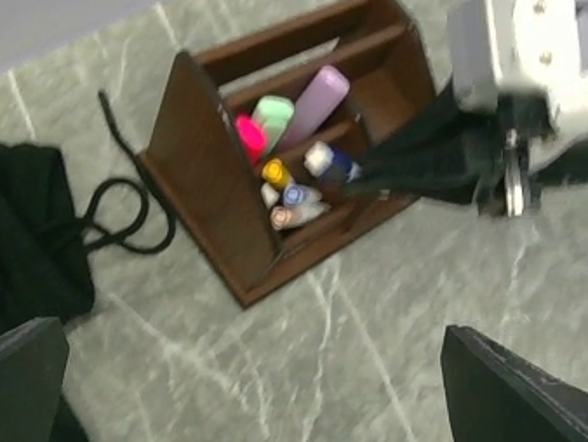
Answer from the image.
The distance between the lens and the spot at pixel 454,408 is 5in.
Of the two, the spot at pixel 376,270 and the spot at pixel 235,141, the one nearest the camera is the spot at pixel 235,141.
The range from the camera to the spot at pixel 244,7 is 26in.
